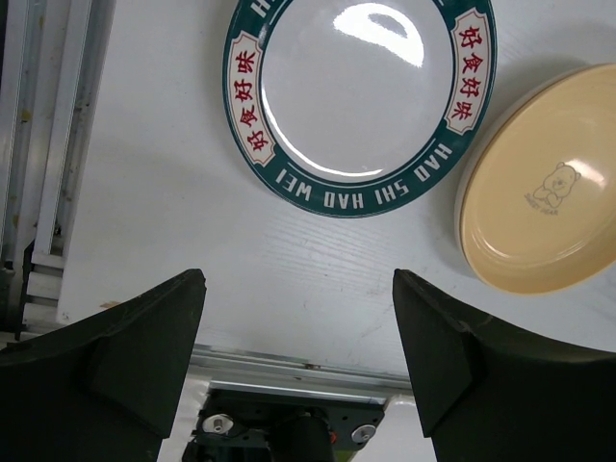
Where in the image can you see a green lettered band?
[367,198]

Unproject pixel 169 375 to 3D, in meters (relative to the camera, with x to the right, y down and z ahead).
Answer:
(-0.042, 0.042, 0.113)

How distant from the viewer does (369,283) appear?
1.110 feet

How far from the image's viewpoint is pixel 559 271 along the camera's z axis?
35.4cm

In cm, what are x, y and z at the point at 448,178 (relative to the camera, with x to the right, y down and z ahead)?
(11.2, -4.7, 30.5)

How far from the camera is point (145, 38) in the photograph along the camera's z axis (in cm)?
21.5

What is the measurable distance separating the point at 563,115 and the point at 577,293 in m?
0.219

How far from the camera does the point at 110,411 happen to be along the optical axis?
0.080 meters

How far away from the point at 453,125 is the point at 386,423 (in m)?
0.347

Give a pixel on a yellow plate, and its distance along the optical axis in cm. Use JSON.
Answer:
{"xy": [544, 192], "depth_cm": 33.1}

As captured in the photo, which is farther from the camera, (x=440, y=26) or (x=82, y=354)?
(x=440, y=26)

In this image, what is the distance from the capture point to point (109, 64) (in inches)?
8.52

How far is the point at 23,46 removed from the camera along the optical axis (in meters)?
0.223

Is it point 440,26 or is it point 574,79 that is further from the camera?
point 574,79

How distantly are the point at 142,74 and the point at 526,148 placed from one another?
0.952 ft

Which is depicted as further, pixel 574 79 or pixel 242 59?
pixel 574 79

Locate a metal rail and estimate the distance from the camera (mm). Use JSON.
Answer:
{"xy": [289, 361], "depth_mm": 362}

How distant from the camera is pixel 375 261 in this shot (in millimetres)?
329

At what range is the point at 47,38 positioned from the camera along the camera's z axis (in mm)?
222

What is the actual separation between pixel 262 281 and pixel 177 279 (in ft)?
0.606
